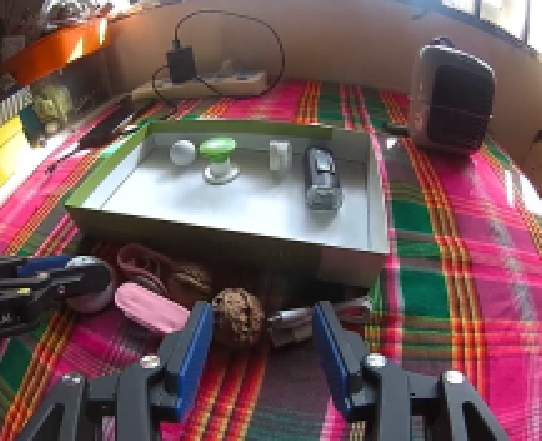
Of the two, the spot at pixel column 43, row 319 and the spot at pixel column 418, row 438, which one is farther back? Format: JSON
{"result": "spot at pixel column 43, row 319"}
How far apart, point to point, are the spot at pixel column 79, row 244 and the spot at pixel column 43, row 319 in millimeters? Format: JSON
{"result_mm": 75}
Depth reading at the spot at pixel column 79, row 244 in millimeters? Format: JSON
{"result_mm": 195}
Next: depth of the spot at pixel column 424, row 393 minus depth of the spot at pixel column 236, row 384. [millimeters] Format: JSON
{"result_mm": -62}
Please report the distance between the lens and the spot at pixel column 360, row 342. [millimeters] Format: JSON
{"result_mm": 85}
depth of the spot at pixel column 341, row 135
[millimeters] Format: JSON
{"result_mm": 245}
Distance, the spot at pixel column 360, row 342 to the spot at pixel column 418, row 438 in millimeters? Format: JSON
{"result_mm": 85}
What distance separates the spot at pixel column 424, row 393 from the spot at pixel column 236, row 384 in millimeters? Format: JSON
{"result_mm": 96}
